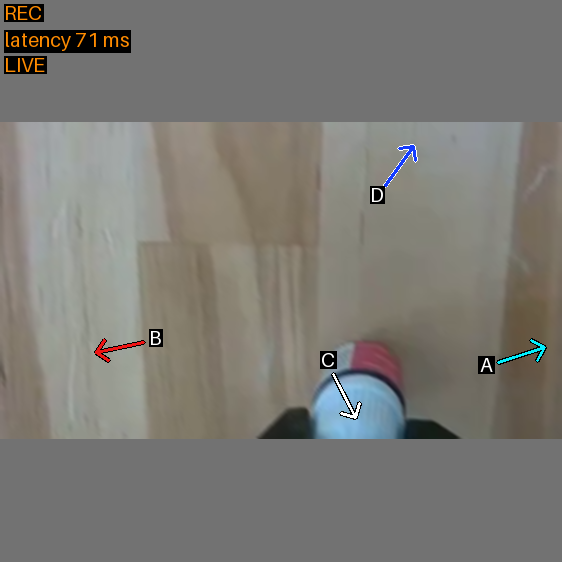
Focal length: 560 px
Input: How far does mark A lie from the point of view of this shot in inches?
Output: 5.0 inches
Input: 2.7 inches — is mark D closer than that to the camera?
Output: no
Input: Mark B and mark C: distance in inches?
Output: 2.9 inches
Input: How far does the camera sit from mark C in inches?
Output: 3.8 inches
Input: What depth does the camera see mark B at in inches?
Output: 5.5 inches
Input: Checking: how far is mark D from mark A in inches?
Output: 2.2 inches
